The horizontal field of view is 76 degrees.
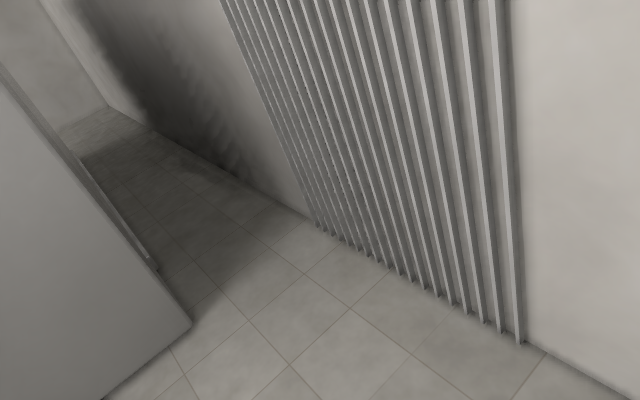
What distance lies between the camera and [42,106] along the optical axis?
16.880ft

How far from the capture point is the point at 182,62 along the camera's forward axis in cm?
216.3

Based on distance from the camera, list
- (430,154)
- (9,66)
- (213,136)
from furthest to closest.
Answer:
(9,66) > (213,136) > (430,154)

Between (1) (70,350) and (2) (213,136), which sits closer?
(1) (70,350)

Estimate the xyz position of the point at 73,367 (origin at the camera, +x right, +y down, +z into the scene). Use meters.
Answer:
(-0.879, 0.597, 1.463)

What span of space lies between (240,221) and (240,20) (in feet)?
3.71

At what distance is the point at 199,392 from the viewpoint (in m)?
1.46

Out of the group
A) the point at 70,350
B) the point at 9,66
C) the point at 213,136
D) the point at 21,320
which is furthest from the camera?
the point at 9,66

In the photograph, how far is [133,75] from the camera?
3272 mm

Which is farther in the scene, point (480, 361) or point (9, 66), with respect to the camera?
point (9, 66)

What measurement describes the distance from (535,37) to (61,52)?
588.8 cm

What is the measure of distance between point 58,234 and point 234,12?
92.4 centimetres

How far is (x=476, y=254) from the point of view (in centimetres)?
114.9

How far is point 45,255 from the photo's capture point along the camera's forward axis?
130.3cm

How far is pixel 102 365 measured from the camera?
152.6cm

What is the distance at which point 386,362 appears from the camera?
1321mm

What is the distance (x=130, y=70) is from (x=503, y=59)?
10.495 ft

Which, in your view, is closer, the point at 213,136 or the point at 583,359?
the point at 583,359

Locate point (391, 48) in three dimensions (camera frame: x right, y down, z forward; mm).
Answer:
(166, -353, 955)

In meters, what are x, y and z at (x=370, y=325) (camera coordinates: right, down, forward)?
(0.179, 0.444, 1.451)

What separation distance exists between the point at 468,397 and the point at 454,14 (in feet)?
3.28

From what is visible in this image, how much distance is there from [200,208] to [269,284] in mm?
943

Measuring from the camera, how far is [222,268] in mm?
1975
